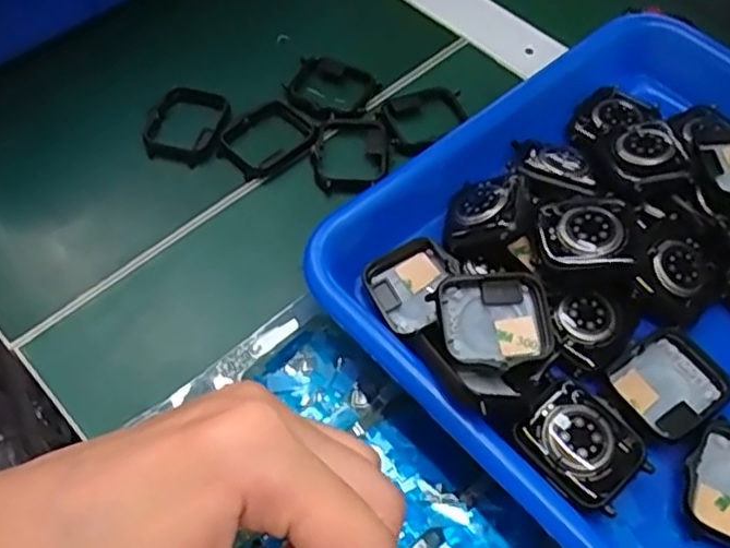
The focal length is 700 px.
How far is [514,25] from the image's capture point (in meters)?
0.483

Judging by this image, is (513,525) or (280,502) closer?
(280,502)

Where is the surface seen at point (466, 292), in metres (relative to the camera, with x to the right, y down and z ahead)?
(0.039, 0.007, 0.273)

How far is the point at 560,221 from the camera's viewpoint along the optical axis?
0.288 m

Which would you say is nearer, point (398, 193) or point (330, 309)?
point (330, 309)

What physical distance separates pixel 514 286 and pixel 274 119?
167mm

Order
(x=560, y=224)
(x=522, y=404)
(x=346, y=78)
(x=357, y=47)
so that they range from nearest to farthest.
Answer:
(x=522, y=404), (x=560, y=224), (x=346, y=78), (x=357, y=47)

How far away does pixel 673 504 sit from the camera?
0.836 ft

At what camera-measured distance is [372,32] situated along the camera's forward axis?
46.0 cm

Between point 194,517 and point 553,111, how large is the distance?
0.881ft

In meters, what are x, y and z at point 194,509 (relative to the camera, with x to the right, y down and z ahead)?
(-0.037, 0.051, 0.149)

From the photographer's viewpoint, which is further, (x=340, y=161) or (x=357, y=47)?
(x=357, y=47)

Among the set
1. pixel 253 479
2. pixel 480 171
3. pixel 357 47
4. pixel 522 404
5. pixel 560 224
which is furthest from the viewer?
pixel 357 47

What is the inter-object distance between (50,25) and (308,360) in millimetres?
253

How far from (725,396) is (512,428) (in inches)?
3.41

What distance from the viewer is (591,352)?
27.9 centimetres

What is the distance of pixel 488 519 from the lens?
0.853 feet

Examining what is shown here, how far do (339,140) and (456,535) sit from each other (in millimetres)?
202

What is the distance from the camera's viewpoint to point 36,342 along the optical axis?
0.300 meters

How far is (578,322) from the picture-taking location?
0.924ft

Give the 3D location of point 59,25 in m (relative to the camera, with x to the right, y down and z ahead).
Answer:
(-0.175, -0.142, 0.394)

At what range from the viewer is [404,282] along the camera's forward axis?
297mm

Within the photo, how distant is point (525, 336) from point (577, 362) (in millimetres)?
26
